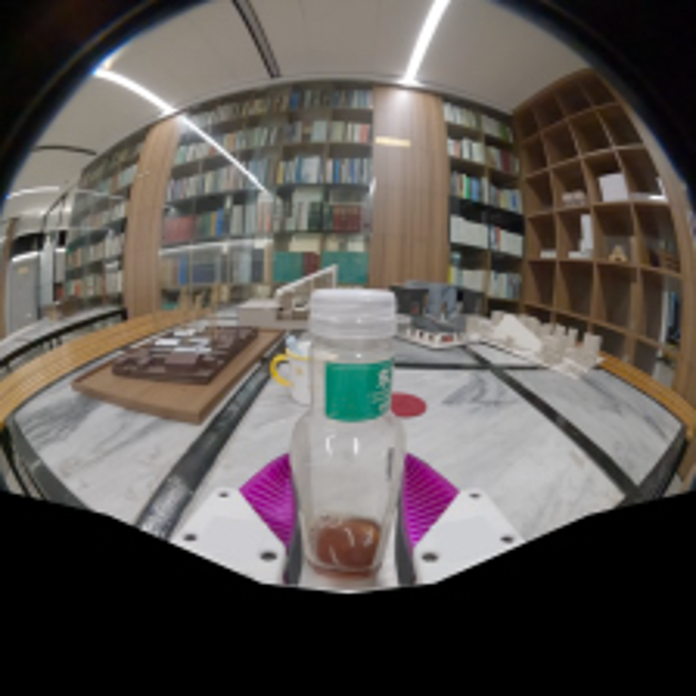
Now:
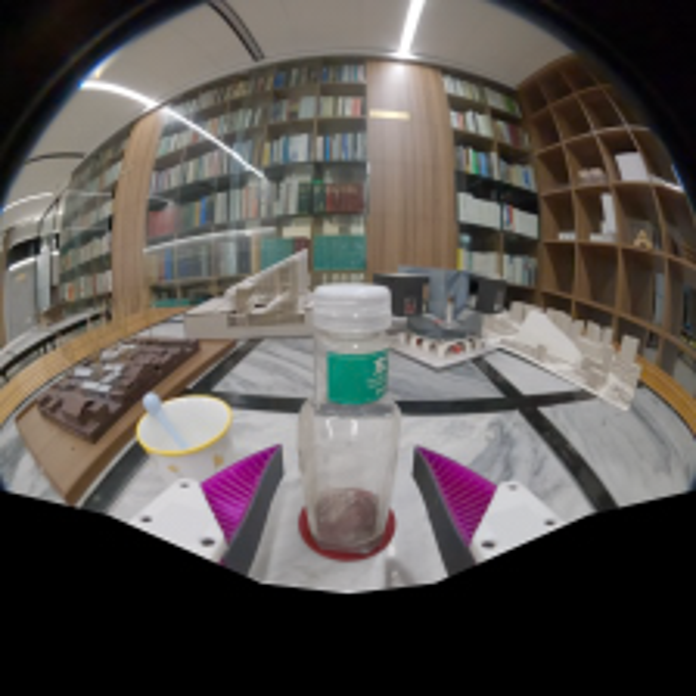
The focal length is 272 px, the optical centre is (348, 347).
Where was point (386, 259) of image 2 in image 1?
[385, 274]
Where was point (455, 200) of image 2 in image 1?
[448, 222]
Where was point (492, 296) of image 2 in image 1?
[473, 302]
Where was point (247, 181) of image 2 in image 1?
[261, 197]
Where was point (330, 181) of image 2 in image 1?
[336, 202]
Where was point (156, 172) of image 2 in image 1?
[173, 180]
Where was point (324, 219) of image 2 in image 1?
[331, 236]
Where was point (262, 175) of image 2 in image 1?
[275, 194]
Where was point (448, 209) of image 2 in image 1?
[442, 231]
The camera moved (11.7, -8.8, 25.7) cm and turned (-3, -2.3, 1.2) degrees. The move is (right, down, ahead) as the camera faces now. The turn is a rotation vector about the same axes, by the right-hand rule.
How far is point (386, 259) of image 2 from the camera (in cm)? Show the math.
In image 1: (385, 274)
Lens distortion: small
With the camera's turn undone = (385, 274) rotated by (3, 2.3, -1.2) degrees = (395, 257)
Shift in x = 395 - 386 = 9 px, too small to triangulate
Estimated depth: about 208.7 cm
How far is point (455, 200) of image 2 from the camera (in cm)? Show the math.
In image 1: (448, 222)
Lens distortion: too large to triangulate
Estimated depth: about 193.0 cm
